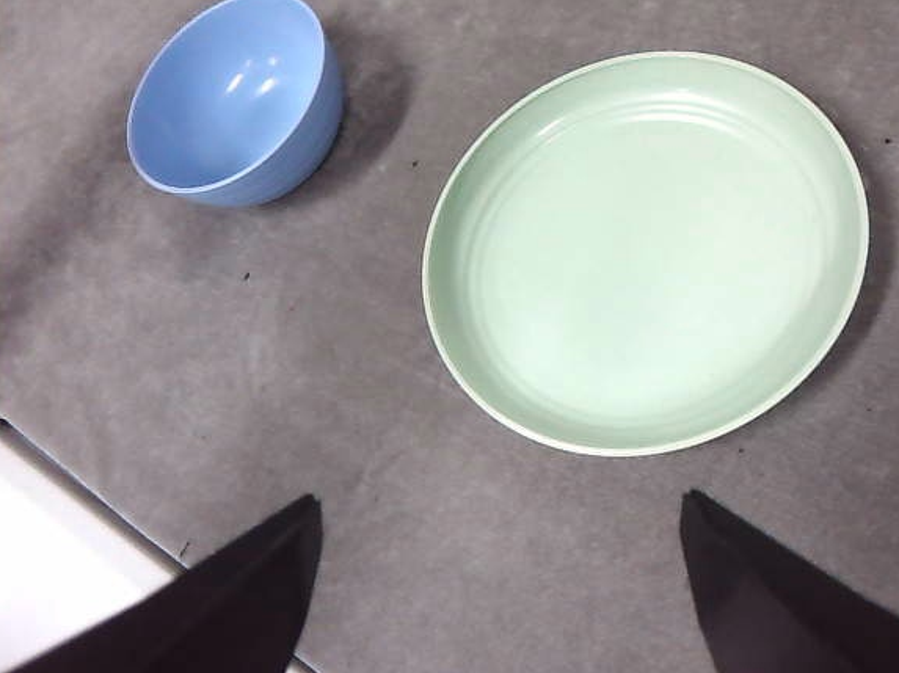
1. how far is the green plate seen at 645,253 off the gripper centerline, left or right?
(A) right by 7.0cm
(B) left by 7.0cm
A
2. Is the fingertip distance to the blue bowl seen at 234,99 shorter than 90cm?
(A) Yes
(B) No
A
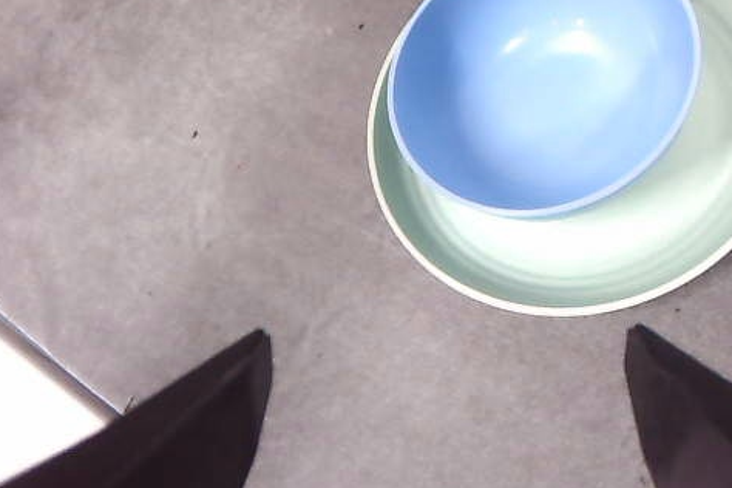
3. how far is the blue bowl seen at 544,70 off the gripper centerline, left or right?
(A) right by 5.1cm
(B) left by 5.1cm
A
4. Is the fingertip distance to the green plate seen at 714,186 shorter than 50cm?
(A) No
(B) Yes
B
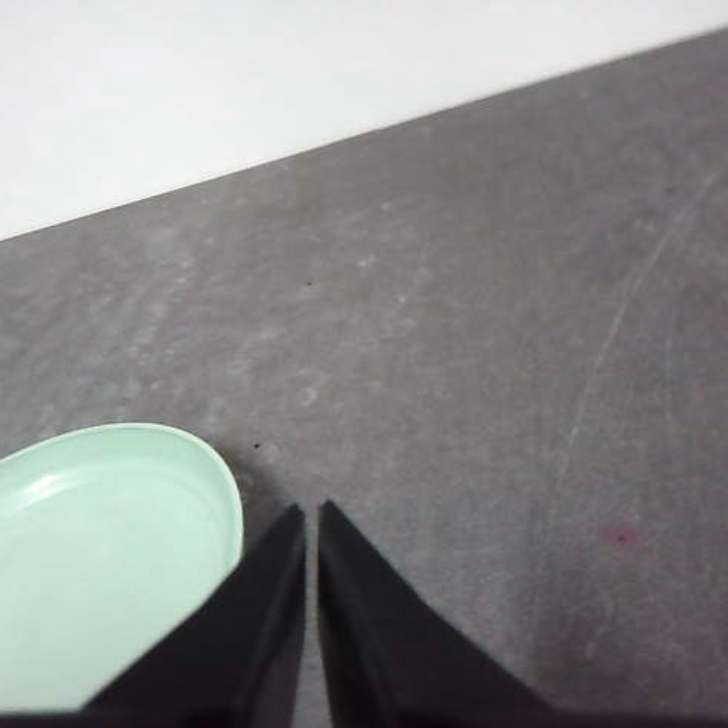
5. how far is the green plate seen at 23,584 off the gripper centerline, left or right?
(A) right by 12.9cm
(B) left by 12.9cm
B
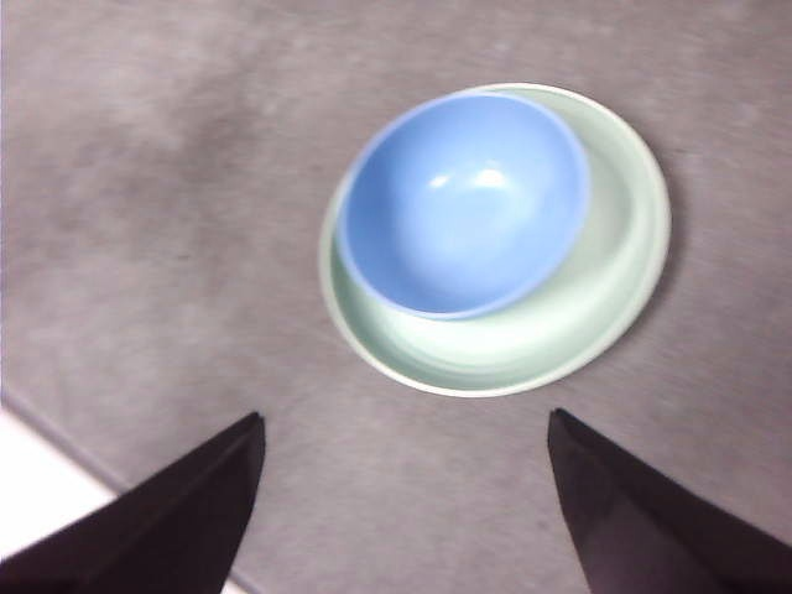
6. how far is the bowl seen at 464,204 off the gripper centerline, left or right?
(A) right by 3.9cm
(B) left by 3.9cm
A
